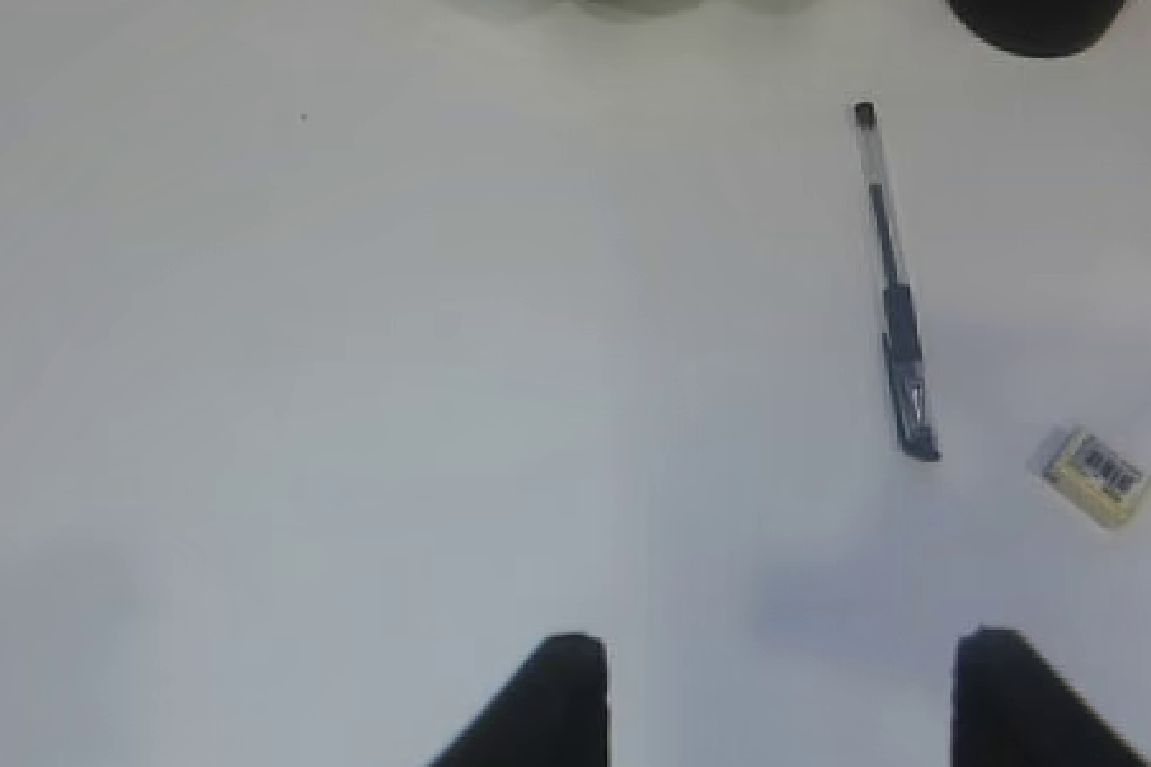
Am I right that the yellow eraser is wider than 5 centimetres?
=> No
